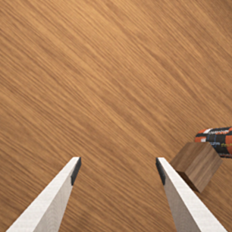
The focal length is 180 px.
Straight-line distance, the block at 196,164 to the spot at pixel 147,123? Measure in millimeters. Somewhere around 103mm.
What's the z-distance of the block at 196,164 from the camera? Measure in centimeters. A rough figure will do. 27cm or so.
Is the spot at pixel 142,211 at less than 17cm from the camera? no
